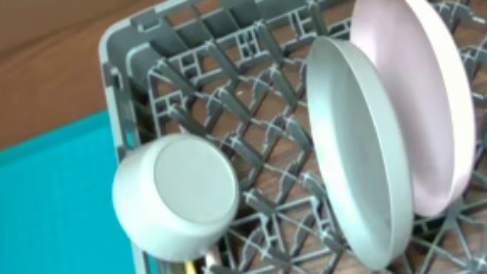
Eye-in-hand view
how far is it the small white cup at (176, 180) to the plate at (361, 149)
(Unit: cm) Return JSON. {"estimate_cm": 15.8}
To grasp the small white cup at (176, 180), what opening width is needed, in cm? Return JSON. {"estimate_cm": 11.2}
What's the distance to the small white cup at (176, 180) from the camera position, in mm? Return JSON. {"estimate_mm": 476}
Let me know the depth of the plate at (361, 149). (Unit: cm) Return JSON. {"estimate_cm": 44.9}
